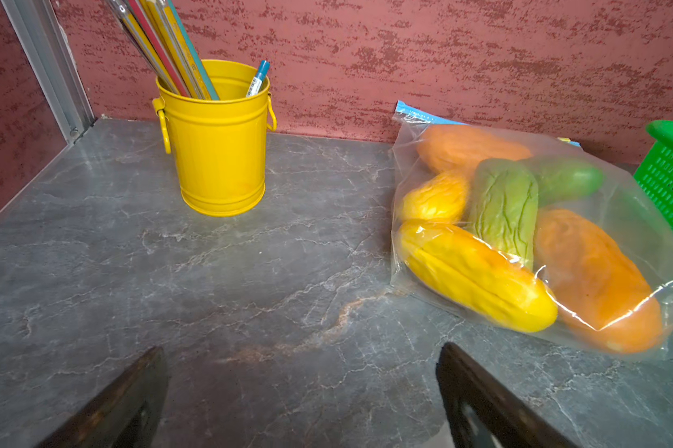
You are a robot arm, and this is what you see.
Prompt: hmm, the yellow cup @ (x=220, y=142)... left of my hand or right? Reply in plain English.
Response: To line up with the yellow cup @ (x=220, y=142), the gripper must shift left.

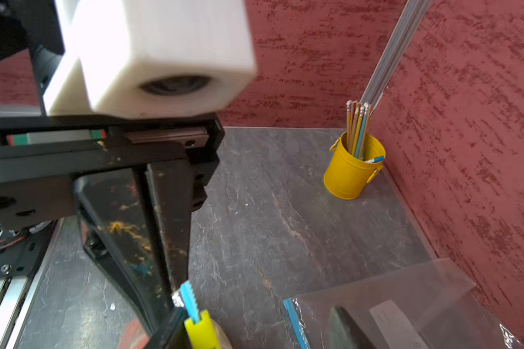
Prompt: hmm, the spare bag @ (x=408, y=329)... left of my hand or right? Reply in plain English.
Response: To line up with the spare bag @ (x=408, y=329), the gripper must shift right.

